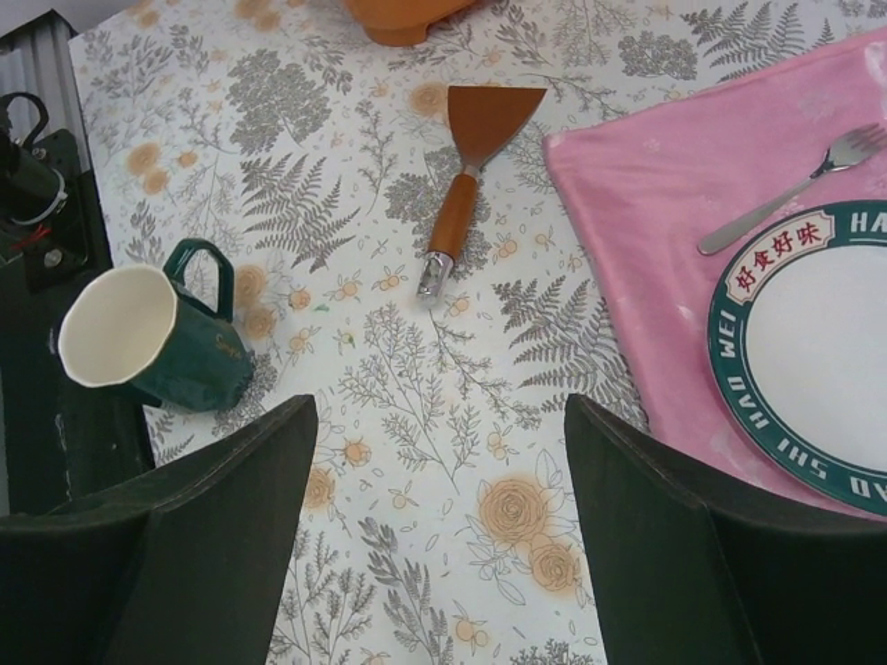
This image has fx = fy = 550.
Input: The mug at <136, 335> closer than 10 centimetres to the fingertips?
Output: No
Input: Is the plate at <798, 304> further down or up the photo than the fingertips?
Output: Up
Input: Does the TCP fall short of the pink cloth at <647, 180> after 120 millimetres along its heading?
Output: Yes
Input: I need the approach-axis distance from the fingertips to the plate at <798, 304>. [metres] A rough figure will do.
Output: 0.16
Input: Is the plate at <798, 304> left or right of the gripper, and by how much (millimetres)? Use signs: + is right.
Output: +231
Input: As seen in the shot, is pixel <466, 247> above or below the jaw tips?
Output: Above
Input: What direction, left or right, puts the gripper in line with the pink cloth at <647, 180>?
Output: right
